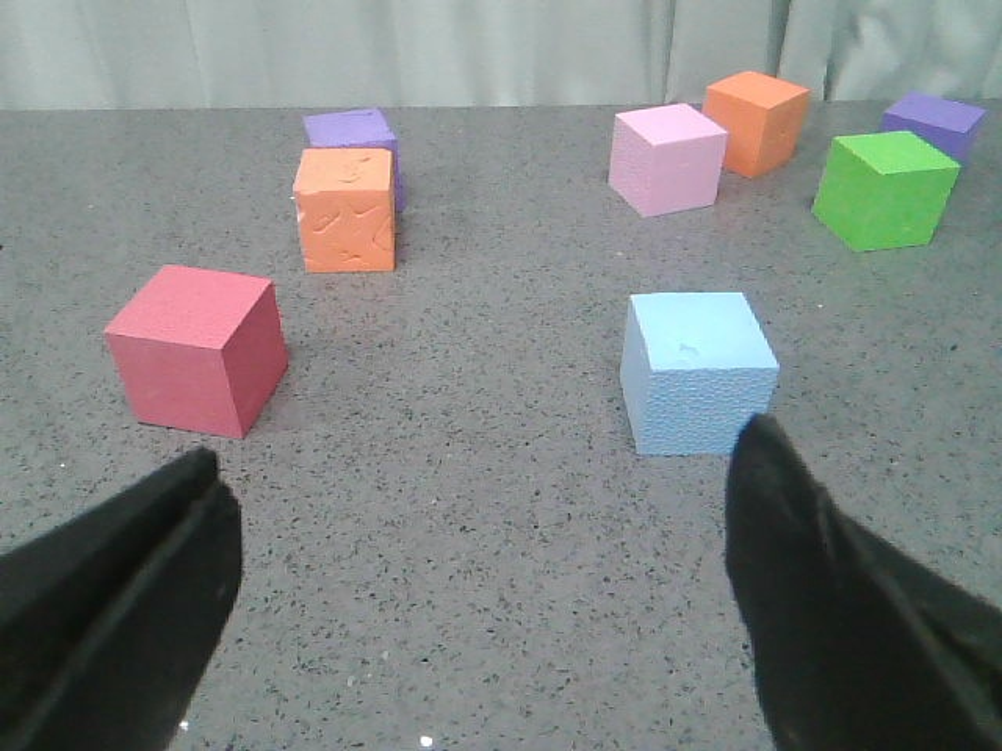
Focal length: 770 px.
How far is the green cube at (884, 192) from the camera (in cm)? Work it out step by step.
Real span ≈ 8.9 cm
Opposite edges: (868, 248), (903, 132)
Span in the image = sqrt((903 - 868)^2 + (248 - 132)^2) = 121 px
Distance from the camera = focal length * real span / span in the image = 770 * 8.9 / 121 = 56.6 cm
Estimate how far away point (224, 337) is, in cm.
36.6
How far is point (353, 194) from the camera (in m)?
0.48
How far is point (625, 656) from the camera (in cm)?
30.7
